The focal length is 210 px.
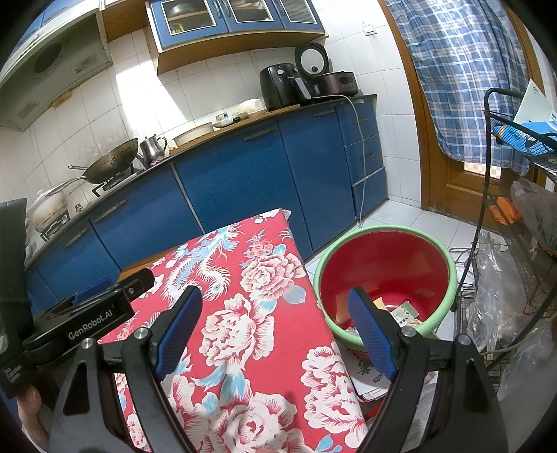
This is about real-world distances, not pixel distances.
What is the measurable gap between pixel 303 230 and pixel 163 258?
72.3 centimetres

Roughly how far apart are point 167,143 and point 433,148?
1526 mm

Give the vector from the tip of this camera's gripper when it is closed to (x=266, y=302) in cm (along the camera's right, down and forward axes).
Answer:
(-1.6, 7.3, 18.6)

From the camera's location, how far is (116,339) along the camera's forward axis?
323 millimetres

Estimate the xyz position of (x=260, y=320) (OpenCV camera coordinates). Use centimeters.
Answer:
(-2.3, 12.9, 28.9)

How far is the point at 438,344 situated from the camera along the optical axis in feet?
0.199

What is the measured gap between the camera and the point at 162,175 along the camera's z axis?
672mm

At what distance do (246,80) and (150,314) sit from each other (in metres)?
1.418

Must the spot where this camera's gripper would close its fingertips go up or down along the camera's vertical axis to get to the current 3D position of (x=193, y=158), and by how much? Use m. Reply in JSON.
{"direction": "up", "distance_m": 0.303}

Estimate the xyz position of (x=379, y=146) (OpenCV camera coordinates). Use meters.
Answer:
(0.706, -0.576, 1.260)

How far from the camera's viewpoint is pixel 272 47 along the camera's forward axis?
1126 mm

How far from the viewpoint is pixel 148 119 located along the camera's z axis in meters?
0.942

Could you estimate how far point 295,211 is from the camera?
1039mm

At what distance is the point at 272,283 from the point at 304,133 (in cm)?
80.5

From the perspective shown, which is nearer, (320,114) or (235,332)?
(235,332)

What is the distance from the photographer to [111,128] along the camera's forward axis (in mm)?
837

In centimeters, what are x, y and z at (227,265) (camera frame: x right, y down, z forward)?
(-10.1, 7.0, 43.2)

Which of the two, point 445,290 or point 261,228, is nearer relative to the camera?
point 445,290

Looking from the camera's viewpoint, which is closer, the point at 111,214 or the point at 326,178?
the point at 111,214

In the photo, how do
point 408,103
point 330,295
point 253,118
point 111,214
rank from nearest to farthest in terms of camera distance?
point 330,295 → point 111,214 → point 253,118 → point 408,103

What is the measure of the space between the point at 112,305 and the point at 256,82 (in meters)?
1.521

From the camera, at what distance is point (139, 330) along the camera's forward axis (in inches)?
2.70

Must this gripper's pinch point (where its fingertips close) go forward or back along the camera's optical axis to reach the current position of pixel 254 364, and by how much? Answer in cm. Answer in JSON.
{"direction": "forward", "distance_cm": 10.1}

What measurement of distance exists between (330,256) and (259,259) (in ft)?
0.452

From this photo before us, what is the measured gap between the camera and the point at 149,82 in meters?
0.858

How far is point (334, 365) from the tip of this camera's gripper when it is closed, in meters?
0.147

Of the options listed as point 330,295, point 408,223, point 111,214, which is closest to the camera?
point 330,295
